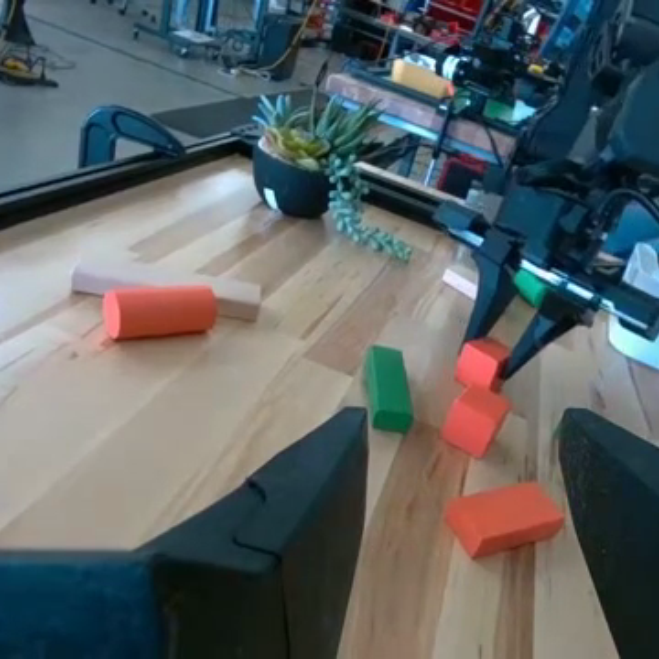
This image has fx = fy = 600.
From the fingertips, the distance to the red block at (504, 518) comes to 22 centimeters.
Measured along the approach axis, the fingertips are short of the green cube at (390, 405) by 23 centimeters.
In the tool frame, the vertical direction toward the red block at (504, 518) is down.
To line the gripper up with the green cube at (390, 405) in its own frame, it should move 3 centimeters to the left and 11 centimeters down.
